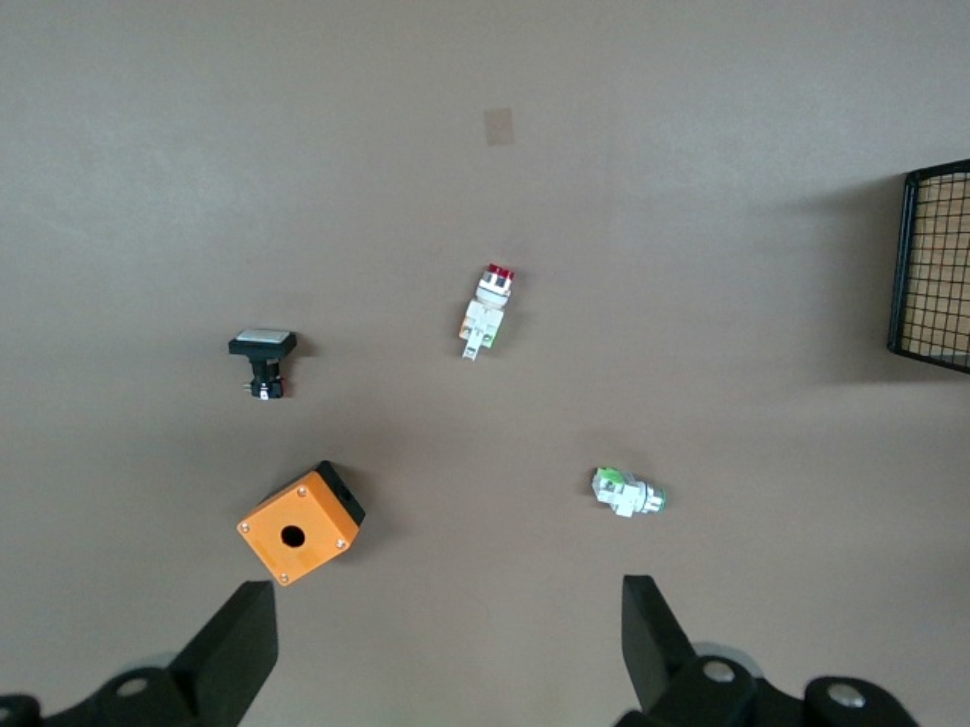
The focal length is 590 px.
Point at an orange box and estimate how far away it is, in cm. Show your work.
Location: (308, 523)
Edge pixels: (260, 555), (352, 494)
Apparent size = sqrt((352 - 260)^2 + (555 - 494)^2) = 110 px
Physical size: about 9.6 cm
Distance from the camera = focal length * physical size / apparent size = 590 * 9.6 / 110 = 51.5 cm
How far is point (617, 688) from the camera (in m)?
0.612
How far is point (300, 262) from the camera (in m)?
0.527
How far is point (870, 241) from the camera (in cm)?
50.7
